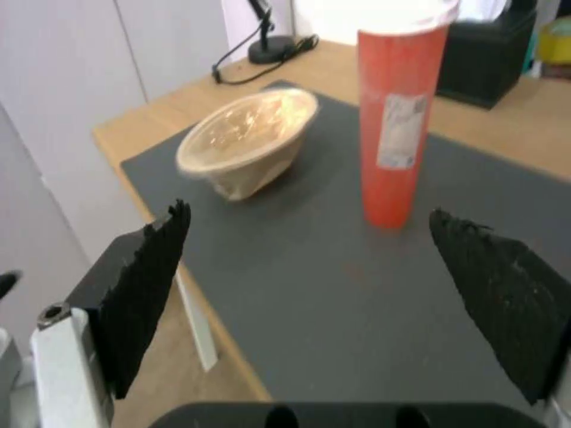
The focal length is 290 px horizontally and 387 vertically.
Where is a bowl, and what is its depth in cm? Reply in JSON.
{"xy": [248, 141], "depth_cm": 46.7}
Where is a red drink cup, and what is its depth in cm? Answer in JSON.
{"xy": [401, 49], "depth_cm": 23.6}
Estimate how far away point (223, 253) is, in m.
0.367
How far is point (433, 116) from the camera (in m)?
0.502
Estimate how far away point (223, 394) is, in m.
1.023
